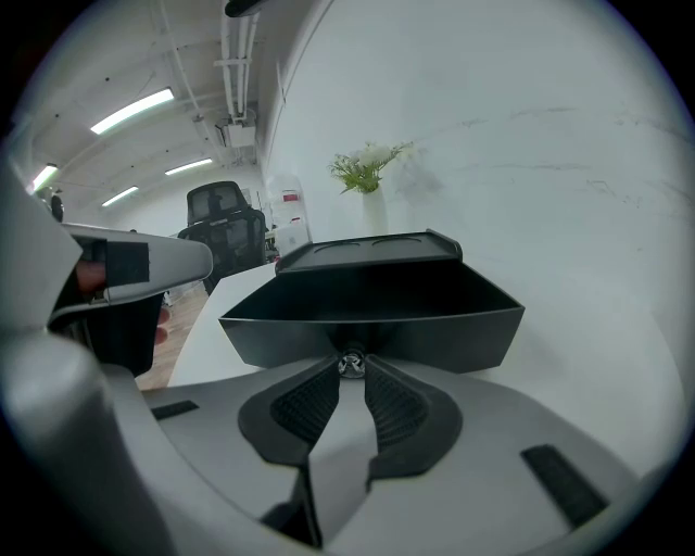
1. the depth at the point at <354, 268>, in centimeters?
Approximately 17.3 centimeters
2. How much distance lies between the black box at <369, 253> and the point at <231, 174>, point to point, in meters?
Approximately 5.686 meters
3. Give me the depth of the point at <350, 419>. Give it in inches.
Approximately 3.9 inches
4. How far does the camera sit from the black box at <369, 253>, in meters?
Approximately 0.196 meters
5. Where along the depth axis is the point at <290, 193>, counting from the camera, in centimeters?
Approximately 129.0 centimeters
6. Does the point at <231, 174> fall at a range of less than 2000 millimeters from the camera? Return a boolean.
False
